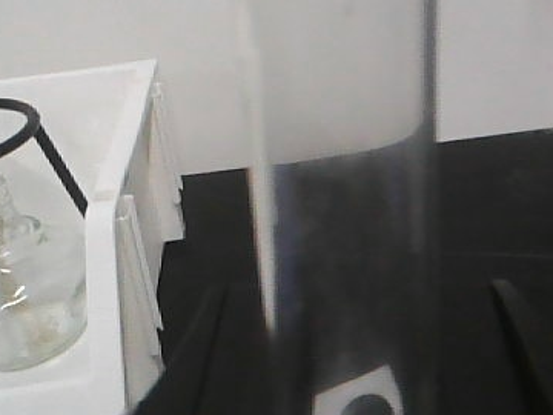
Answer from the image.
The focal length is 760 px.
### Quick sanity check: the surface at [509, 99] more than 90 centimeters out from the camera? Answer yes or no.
no

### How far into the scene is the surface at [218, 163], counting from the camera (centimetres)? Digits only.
56.7

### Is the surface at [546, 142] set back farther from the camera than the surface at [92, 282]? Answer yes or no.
yes

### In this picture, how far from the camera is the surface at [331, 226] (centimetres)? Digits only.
8.6

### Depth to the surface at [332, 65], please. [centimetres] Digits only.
8.4

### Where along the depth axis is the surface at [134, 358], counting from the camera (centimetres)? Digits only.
31.9

